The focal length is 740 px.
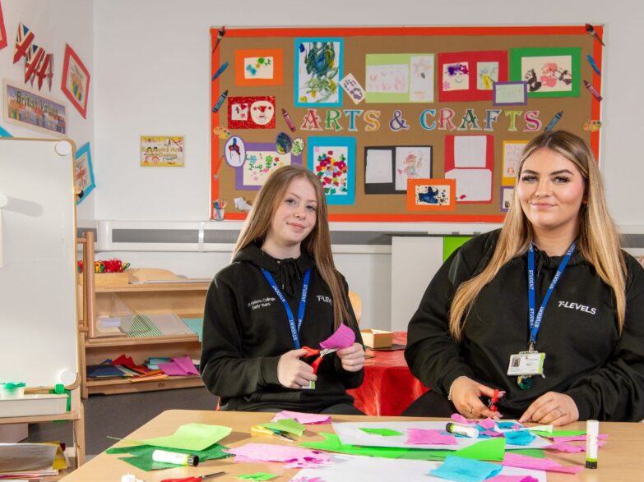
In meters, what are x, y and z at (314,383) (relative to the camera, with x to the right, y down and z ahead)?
(-0.02, 0.33, 1.74)

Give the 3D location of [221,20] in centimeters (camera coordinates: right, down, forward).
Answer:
(-65, -144, 486)

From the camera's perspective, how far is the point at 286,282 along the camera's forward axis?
6.62ft

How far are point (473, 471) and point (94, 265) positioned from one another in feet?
11.3

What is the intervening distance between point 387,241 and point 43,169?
3.00 m

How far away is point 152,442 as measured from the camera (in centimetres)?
114

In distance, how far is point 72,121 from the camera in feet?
14.9

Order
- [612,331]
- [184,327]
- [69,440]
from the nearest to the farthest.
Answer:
[612,331], [69,440], [184,327]

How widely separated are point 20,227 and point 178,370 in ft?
8.32

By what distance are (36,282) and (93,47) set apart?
10.8 feet

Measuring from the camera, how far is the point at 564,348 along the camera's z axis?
1645 millimetres

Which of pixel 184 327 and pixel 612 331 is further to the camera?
pixel 184 327

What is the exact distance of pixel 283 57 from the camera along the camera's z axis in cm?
482

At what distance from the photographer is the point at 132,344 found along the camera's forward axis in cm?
431

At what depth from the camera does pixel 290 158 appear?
4.85 m

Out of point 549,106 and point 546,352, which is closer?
point 546,352

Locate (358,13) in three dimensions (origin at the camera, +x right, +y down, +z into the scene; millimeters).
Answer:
(234, -1469, 4813)

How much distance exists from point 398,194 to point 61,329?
10.1 feet

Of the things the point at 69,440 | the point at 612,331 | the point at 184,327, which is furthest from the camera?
the point at 184,327

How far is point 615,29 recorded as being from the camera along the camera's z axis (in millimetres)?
4671

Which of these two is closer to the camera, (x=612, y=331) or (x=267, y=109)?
(x=612, y=331)

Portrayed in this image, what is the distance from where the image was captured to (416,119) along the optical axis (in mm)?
4782

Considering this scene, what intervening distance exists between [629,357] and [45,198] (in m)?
1.53
